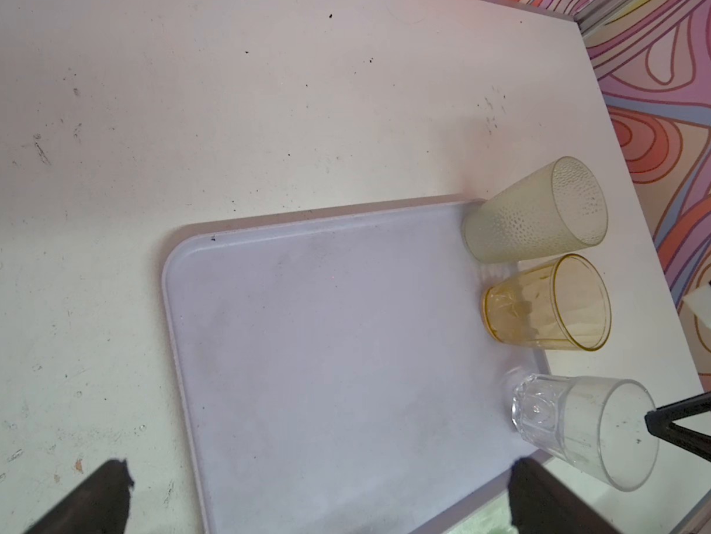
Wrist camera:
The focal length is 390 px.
The Euclidean distance from the gripper fingertips to the tray at (348, 378) is 10 inches.
